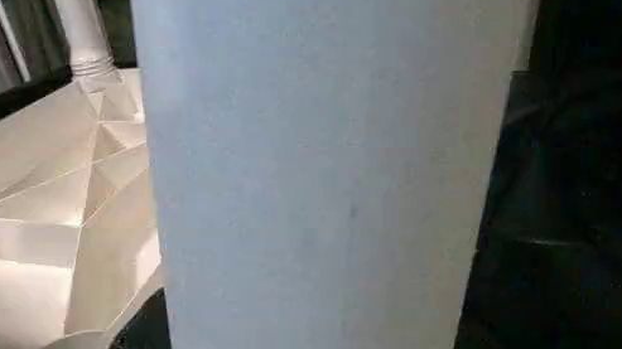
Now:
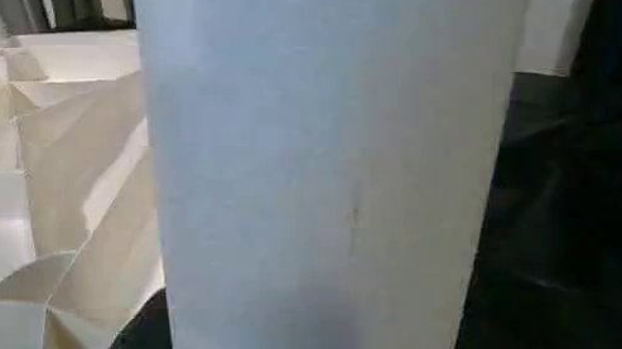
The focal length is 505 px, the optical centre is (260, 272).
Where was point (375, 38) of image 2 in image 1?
out of view
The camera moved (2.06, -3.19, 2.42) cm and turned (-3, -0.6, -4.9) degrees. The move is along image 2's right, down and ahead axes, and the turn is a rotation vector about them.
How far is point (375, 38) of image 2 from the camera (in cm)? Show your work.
In image 1: out of view, so can't triangulate
Estimated depth ≈ 4.4 cm
